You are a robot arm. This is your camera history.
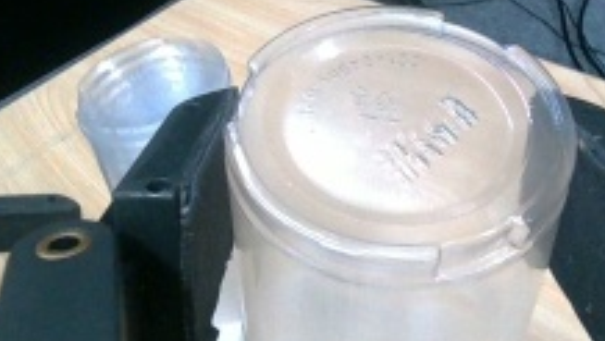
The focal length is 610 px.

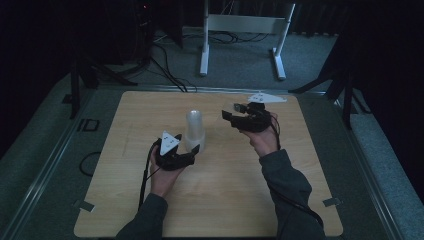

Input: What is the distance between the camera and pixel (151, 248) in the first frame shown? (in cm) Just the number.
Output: 7.4
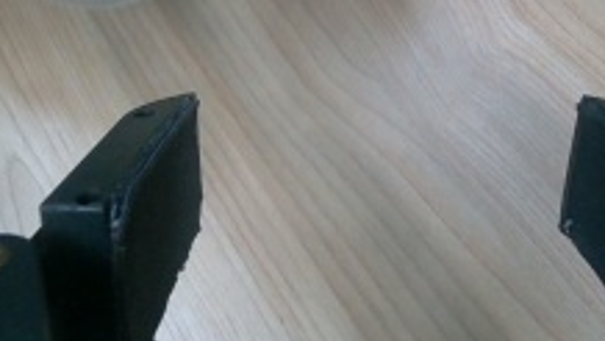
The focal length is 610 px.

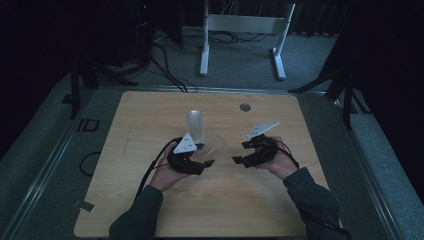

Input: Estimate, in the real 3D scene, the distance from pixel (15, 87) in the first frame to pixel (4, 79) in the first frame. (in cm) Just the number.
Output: 3.4
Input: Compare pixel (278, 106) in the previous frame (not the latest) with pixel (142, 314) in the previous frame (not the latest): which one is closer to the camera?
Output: pixel (142, 314) in the previous frame (not the latest)
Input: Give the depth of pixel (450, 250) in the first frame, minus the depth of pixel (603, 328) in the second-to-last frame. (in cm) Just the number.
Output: -11.5
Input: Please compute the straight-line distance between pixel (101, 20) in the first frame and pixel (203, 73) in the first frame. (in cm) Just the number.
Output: 142.0
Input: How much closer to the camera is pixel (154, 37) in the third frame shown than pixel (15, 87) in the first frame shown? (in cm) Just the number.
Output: 118.2
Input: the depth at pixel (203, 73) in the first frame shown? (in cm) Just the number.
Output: 19.4
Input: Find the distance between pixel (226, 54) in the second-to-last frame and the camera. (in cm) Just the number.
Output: 23.7
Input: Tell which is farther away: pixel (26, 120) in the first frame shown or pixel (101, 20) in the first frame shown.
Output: pixel (101, 20) in the first frame shown
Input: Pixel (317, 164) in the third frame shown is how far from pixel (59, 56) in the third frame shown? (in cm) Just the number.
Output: 11.6
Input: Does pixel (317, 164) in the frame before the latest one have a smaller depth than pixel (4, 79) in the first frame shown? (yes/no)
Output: yes
